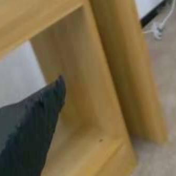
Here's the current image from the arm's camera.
* **the spot at pixel (171, 28) to the spot at pixel (113, 54) straight line (cm):** 80.5
* **true distance the spot at pixel (171, 132) to the spot at pixel (10, 87) (cm):** 69.5
* **farther of the spot at pixel (84, 45) and the spot at pixel (171, 132):** spot at pixel (171, 132)
* **farther object (the spot at pixel (171, 28) | the spot at pixel (113, 54)):** spot at pixel (171, 28)
